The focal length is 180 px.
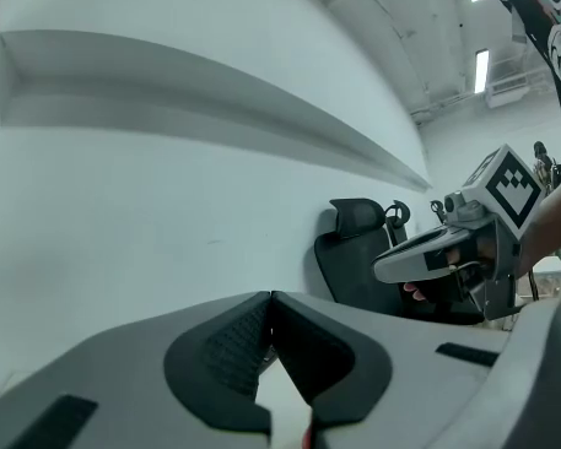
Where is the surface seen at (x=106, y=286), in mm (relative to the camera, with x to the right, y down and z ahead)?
(-389, 152, 317)

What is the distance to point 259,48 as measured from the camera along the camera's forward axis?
0.478 metres

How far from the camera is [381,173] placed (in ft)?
4.604

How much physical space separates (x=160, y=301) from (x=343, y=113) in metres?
0.977

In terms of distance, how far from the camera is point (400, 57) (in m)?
1.536

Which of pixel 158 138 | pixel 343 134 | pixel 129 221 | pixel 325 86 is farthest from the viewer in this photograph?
pixel 343 134

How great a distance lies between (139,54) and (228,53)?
25.4cm

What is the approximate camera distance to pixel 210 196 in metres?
0.510

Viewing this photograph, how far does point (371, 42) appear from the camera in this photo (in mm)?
1386

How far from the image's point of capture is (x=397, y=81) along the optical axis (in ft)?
6.418

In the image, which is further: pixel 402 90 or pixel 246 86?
pixel 402 90

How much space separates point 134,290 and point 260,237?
386 mm

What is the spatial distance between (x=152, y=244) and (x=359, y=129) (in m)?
0.976

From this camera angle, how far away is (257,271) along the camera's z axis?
57.6 cm

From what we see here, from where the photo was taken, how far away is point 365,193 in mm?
1137

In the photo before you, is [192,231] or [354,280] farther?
[354,280]

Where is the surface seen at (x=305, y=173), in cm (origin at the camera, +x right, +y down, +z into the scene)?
(10.9, -22.2, 78.6)

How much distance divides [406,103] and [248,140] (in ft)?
10.790

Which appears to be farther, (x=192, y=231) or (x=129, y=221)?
(x=192, y=231)

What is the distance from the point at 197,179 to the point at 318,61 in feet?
2.789

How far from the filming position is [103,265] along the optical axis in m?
0.319

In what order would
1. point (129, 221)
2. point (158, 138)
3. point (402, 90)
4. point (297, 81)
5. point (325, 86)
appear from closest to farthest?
point (129, 221) < point (158, 138) < point (297, 81) < point (325, 86) < point (402, 90)

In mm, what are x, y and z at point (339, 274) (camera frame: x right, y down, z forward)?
(238, 204, 734)
